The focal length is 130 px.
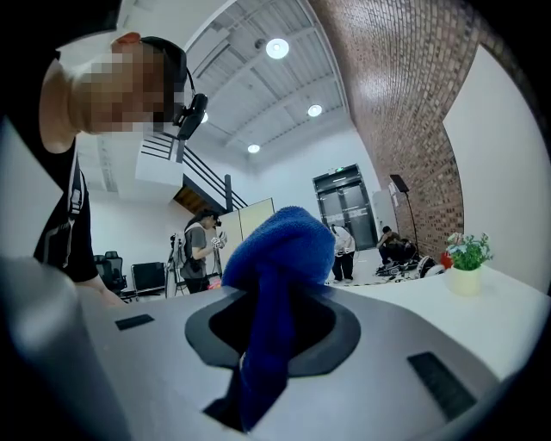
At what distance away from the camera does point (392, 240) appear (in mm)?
2008

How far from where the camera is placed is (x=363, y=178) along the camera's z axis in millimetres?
4215

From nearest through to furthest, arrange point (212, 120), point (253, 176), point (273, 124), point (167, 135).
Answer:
point (167, 135), point (212, 120), point (273, 124), point (253, 176)

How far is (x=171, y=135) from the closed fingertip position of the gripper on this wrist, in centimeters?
438.9

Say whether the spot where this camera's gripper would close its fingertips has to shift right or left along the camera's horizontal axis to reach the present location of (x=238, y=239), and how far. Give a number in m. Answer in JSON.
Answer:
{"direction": "left", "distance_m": 0.831}

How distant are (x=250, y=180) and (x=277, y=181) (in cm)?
169.5

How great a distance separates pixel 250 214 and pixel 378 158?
4.029 meters

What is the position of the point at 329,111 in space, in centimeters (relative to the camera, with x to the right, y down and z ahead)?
(248.0, -488.7, 473.2)

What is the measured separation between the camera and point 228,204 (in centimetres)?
390.7

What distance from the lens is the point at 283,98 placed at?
3.993 m

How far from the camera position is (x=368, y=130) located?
2.932 meters

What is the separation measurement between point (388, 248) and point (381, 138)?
8.455ft

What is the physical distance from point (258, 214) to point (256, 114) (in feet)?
15.756

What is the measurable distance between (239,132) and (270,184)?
2.912 meters

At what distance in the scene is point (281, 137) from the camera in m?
6.082

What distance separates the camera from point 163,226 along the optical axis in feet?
10.391

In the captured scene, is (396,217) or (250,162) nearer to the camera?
(396,217)

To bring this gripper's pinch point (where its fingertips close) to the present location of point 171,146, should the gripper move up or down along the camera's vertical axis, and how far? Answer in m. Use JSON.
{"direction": "up", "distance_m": 1.913}

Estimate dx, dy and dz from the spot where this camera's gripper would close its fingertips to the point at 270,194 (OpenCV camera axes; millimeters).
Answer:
(-223, -1225, 6283)

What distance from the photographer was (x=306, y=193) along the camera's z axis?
17.961 ft

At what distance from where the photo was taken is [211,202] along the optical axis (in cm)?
365.8

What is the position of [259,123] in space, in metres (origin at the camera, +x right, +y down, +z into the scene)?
(-0.715, -4.266, 5.110)

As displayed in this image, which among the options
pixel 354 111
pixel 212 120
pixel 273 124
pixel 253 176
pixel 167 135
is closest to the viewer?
pixel 167 135

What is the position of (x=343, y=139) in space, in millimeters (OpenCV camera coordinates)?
(2862, -3286, 4569)

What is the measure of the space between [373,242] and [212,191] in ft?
19.636

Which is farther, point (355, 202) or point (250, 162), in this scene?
point (250, 162)

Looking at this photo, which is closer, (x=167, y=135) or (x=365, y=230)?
(x=167, y=135)
